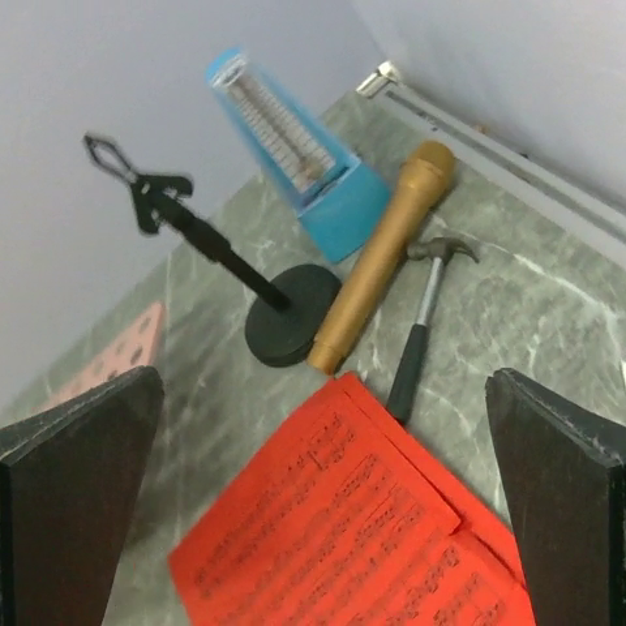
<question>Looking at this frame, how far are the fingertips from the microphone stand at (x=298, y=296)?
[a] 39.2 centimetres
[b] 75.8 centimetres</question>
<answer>[a] 39.2 centimetres</answer>
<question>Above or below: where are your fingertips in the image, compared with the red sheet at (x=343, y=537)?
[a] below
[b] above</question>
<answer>[b] above</answer>
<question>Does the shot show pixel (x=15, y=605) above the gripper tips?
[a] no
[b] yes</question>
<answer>[a] no</answer>
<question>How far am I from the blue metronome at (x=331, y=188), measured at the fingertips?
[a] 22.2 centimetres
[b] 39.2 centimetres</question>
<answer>[b] 39.2 centimetres</answer>
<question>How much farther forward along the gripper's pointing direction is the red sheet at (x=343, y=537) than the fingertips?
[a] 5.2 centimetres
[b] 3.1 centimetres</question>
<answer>[a] 5.2 centimetres</answer>
